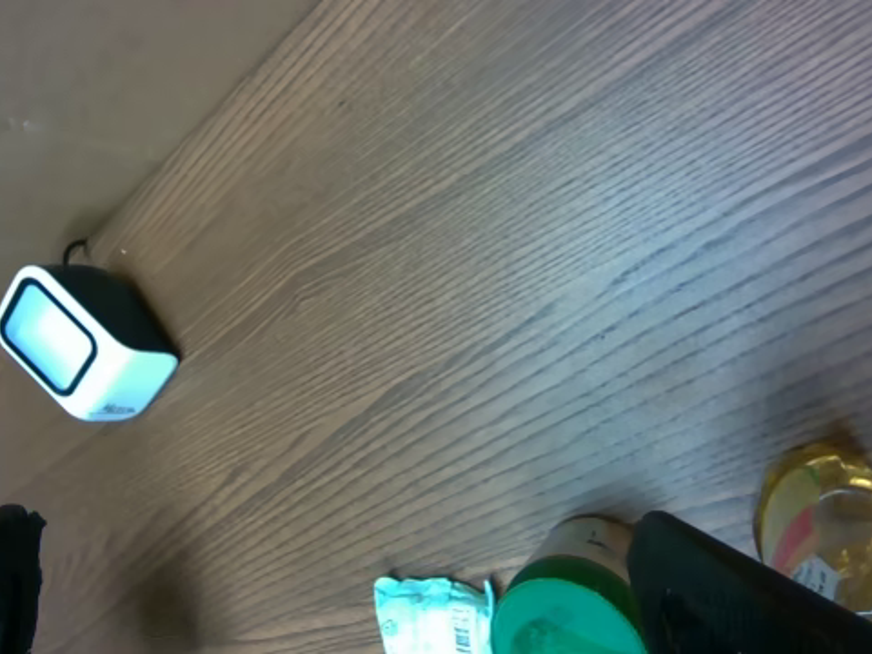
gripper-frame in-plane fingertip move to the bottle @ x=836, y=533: Right: 168 mm, down: 78 mm.
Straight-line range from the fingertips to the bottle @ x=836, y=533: 203 mm.
